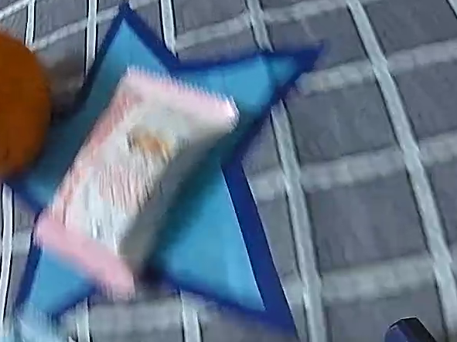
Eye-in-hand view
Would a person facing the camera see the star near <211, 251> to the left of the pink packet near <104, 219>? yes
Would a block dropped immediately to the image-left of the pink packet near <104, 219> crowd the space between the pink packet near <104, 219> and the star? no
